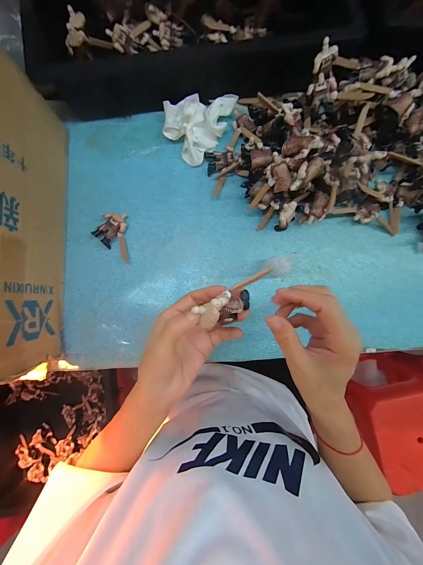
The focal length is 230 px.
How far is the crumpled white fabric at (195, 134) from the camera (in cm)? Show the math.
Edges: (163, 102), (236, 102)
Real span ≈ 11.6 cm
Apparent span = 236 - 163 = 73 px
Depth = focal length · real span / apparent span = 230 · 11.6 / 73 = 36.5 cm
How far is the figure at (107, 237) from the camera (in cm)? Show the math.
Edges: (125, 214), (125, 262)
Real span ≈ 7.7 cm
Apparent span = 262 - 214 = 48 px
Depth = focal length · real span / apparent span = 230 · 7.7 / 48 = 36.9 cm
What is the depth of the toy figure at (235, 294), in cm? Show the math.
Edges: (192, 312), (271, 269)
Real span ≈ 8.4 cm
Apparent span = √((271 - 192)² + (312 - 269)²) = 90 px
Depth = focal length · real span / apparent span = 230 · 8.4 / 90 = 21.5 cm
